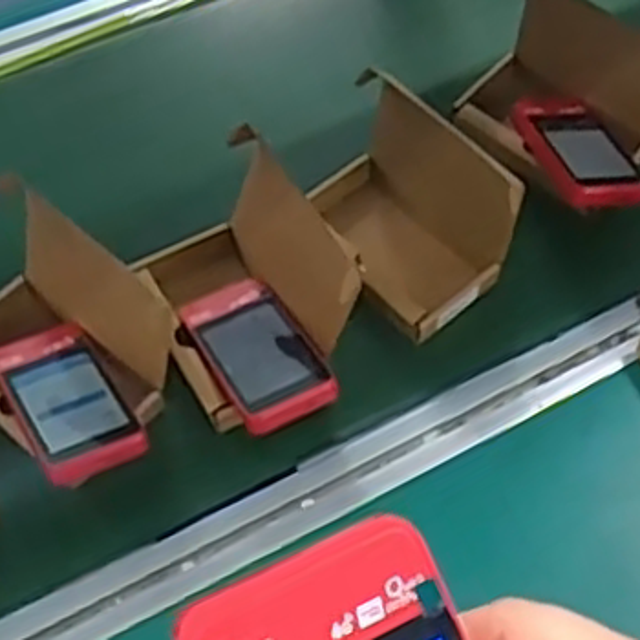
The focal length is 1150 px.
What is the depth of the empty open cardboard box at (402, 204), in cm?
82.7
